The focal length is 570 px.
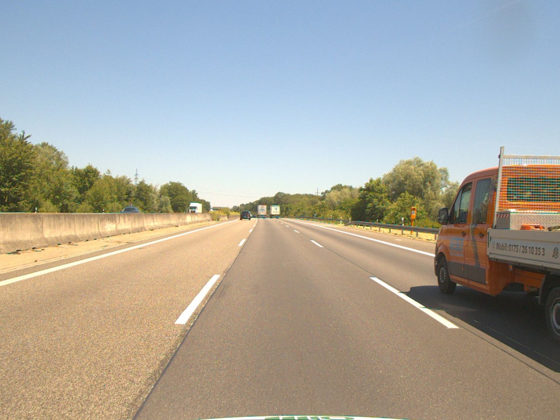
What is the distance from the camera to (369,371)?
5481 mm

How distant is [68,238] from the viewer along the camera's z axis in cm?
2307

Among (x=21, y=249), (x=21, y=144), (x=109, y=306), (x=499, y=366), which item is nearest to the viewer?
(x=499, y=366)

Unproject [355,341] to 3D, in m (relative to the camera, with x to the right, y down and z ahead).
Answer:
(0.87, 1.47, 6.60)

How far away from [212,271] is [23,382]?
29.5 ft

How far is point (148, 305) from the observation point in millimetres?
8849

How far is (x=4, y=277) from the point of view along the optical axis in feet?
39.8

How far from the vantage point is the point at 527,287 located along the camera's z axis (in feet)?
25.2

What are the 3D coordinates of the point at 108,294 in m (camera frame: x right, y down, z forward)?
(-2.98, 1.41, 9.82)

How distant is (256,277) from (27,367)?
7641 millimetres

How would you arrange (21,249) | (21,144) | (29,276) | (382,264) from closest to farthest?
(29,276) → (382,264) → (21,249) → (21,144)

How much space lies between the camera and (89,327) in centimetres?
729

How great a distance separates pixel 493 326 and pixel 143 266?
965 centimetres

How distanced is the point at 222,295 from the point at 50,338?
154 inches

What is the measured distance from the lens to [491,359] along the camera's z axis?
5.99 m

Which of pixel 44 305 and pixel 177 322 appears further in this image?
pixel 44 305

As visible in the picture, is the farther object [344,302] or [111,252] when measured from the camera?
[111,252]

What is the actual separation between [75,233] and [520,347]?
69.0 ft

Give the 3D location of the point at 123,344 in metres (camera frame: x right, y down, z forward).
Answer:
(-1.76, 1.44, 6.36)

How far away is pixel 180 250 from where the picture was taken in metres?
20.7

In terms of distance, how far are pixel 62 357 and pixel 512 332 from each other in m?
5.47

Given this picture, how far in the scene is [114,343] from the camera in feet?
20.7

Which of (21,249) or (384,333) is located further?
(21,249)
